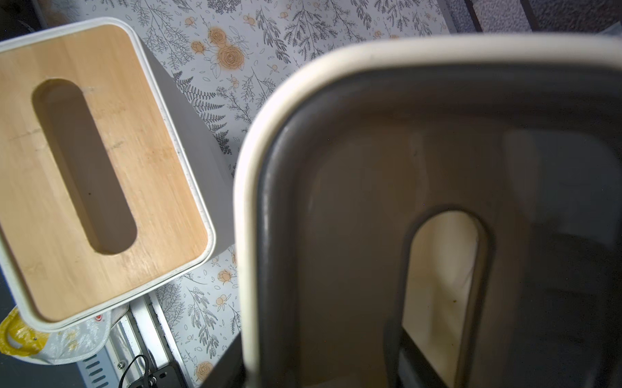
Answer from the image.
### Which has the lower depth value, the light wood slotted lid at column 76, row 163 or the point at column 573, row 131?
The point at column 573, row 131 is closer to the camera.

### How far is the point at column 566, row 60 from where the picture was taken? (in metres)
Depth: 0.052 m.

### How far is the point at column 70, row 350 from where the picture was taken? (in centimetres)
Its depth is about 27.0 cm.

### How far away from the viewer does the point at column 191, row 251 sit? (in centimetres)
Somewhere near 16.9 cm.

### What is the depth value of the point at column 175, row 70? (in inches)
Depth: 16.4 in.

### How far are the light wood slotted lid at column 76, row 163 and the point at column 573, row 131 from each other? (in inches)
It comes to 10.5 in.

